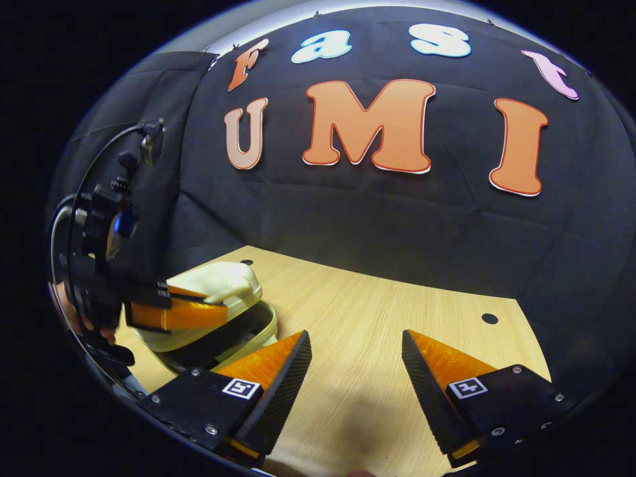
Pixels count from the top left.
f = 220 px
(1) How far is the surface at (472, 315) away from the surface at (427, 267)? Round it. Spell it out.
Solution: Twenty-one centimetres
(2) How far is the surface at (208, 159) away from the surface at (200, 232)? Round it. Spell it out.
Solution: Thirty-nine centimetres
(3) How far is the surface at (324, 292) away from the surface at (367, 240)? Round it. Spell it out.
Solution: Twenty-one centimetres
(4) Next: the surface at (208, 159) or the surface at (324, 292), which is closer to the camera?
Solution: The surface at (324, 292)
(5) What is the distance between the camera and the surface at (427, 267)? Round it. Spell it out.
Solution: Fifty-four centimetres
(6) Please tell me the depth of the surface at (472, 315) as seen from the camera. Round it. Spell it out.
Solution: Forty-one centimetres
